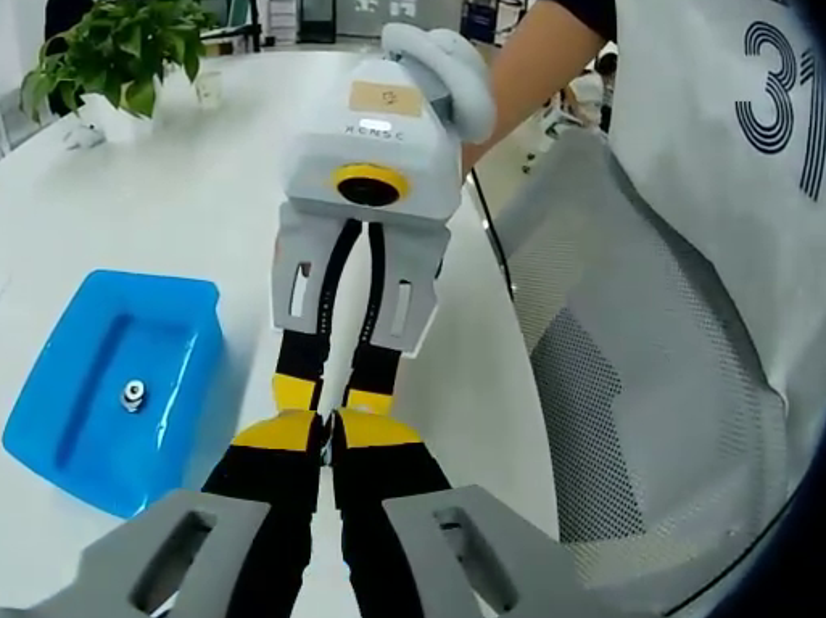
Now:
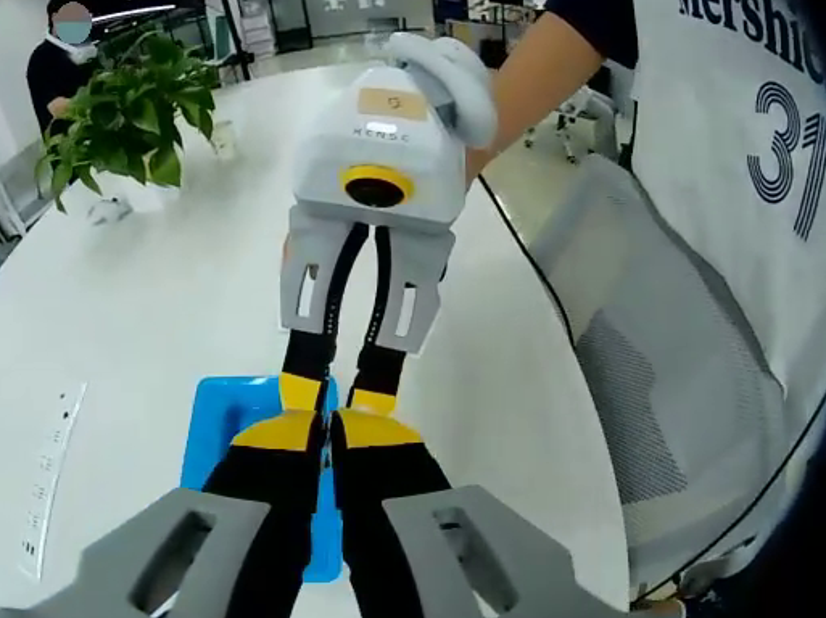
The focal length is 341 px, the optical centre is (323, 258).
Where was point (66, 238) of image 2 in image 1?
[40, 158]
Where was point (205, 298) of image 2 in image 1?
[139, 217]
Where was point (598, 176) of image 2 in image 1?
[572, 150]
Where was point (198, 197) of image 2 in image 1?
[172, 136]
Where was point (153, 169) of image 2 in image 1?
[129, 97]
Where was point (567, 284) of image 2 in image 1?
[528, 269]
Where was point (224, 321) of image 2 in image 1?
[148, 238]
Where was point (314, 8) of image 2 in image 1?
[344, 5]
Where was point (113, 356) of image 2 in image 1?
[40, 258]
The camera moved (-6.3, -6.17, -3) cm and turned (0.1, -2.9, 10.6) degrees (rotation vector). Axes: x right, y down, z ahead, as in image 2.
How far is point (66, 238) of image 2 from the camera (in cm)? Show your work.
Same point in image 1: (40, 158)
Lens distortion: too large to triangulate
Estimated depth ~ 64.2 cm
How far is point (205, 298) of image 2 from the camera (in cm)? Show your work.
Same point in image 1: (139, 217)
Lens distortion: too large to triangulate
Estimated depth ~ 42.6 cm
